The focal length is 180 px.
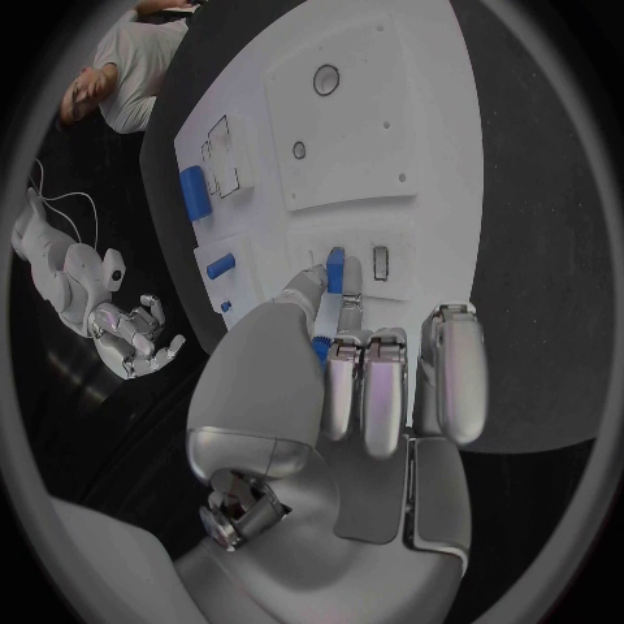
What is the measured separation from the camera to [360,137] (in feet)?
0.32

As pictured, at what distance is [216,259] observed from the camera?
233mm

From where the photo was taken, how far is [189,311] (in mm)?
458

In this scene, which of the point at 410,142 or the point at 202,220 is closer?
the point at 410,142

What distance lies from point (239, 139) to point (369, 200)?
13.8 centimetres

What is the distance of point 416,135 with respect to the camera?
85mm

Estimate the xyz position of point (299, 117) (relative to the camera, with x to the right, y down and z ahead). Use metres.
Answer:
(-0.012, -0.125, 0.107)

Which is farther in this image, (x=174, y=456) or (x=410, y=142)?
(x=174, y=456)

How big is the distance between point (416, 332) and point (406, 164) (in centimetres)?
11.4

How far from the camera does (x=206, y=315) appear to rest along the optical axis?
1.290 ft

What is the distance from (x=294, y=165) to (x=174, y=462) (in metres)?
1.18

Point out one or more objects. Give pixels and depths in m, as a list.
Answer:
- white task board [343,130]: 0.099 m

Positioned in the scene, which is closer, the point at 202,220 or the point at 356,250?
the point at 356,250

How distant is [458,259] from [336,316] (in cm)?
12.6

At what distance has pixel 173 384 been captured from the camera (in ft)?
3.45

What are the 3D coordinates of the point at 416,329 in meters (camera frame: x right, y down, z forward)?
(0.094, 0.011, 0.148)

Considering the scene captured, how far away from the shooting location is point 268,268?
0.682 ft

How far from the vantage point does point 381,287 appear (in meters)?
0.14
